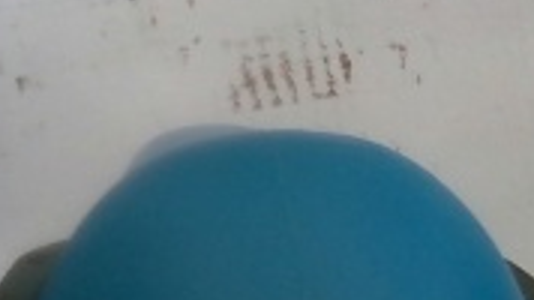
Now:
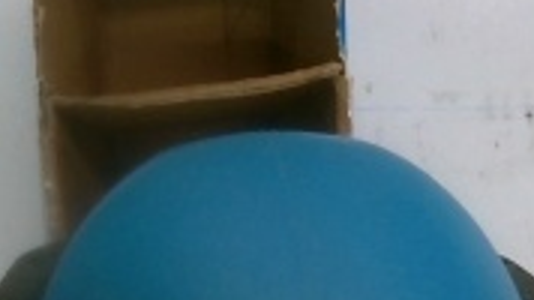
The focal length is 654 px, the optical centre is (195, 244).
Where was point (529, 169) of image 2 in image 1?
[143, 54]
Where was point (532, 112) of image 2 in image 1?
out of view
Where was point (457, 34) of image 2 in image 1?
out of view
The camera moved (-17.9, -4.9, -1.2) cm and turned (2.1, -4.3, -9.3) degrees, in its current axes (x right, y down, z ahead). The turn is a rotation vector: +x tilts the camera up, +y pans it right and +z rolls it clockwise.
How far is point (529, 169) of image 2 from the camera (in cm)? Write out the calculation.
Match in image 1: (143, 54)
Lens distortion: small
Corrected for the turn = (143, 54) rotated by (-2.1, 4.3, 9.3) degrees = (221, 78)
Shift in x = 221 - 529 = -308 px
Pixels from centre = 221 - 195 = 26 px
Depth = (focal length · move right - pixels from centre · move ahead) / shift = (654 · (-17.9) - 26 · (-1.2)) / (-308) = (-11706.6 - (-31.2)) / (-308) = -11675.4 / (-308) = 37.9 cm
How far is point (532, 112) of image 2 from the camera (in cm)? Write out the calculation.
Match in image 1: out of view, so can't triangulate
Depth ≈ 37.4 cm
